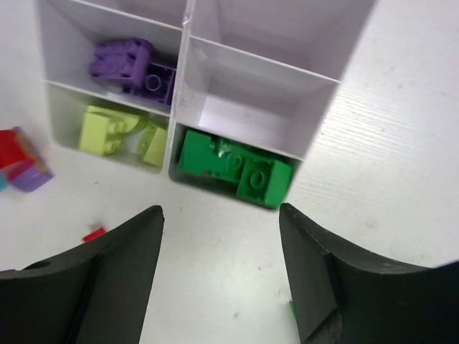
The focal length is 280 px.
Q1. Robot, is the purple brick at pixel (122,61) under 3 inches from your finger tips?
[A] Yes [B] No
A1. B

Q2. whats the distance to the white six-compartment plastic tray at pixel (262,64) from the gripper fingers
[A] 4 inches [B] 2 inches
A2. A

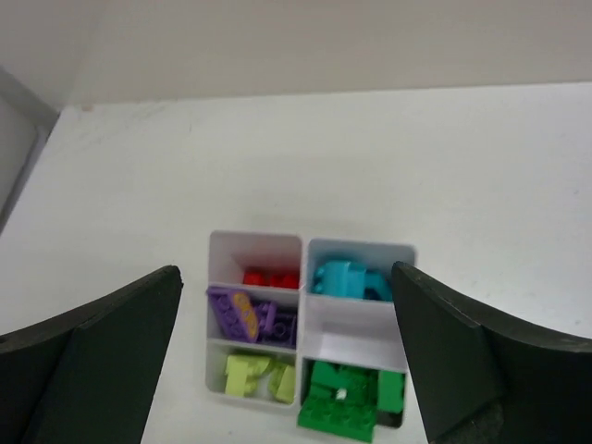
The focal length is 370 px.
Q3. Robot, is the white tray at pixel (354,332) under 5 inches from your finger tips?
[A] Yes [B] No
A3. B

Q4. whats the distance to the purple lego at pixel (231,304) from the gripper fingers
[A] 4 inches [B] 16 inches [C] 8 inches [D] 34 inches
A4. C

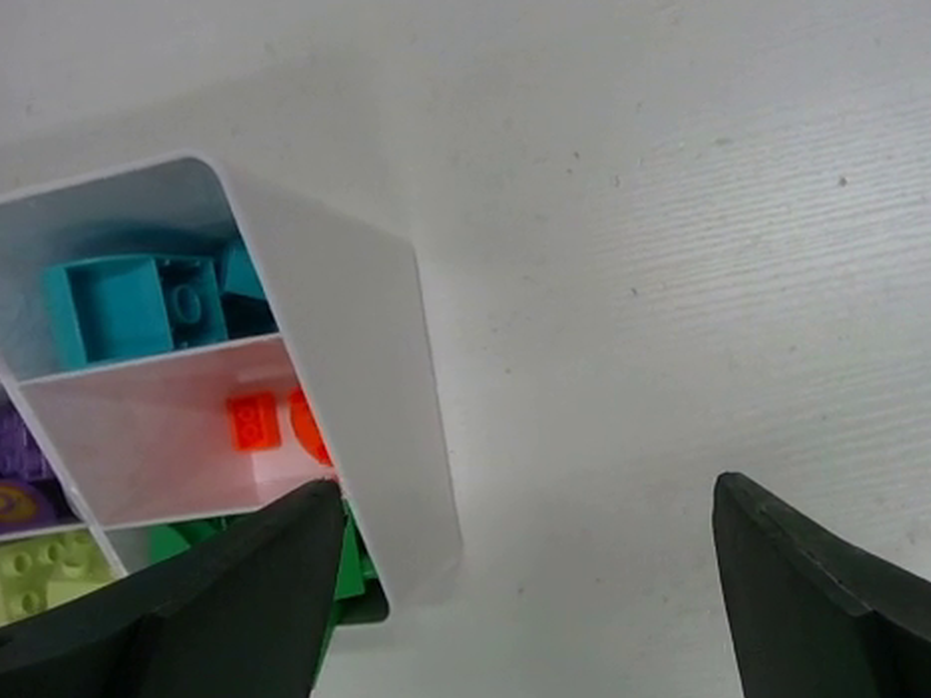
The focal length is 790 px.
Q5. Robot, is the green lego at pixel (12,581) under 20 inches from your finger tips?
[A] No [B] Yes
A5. B

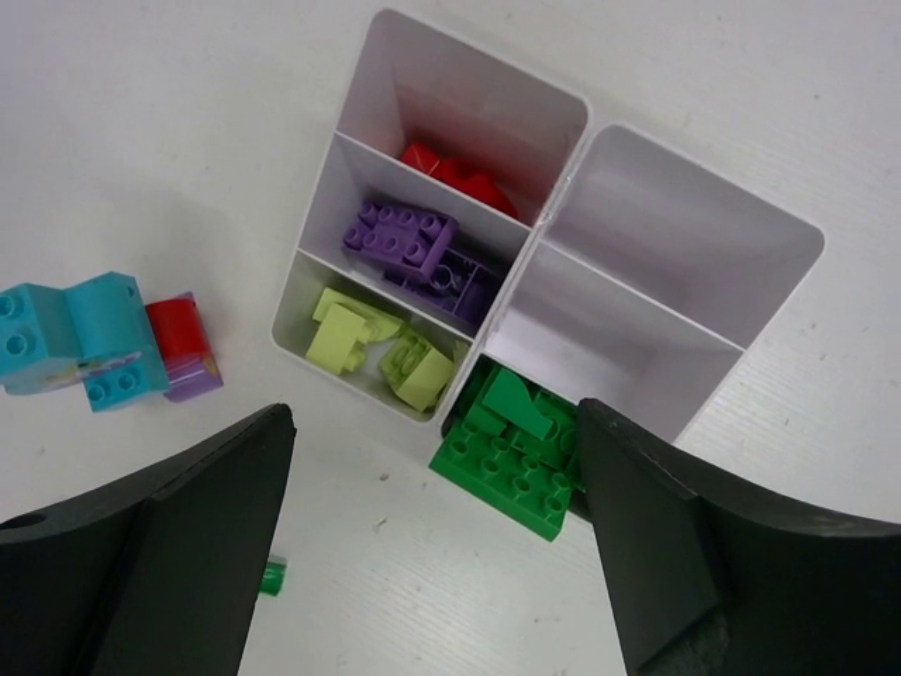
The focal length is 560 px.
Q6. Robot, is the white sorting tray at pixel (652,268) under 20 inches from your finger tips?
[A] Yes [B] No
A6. A

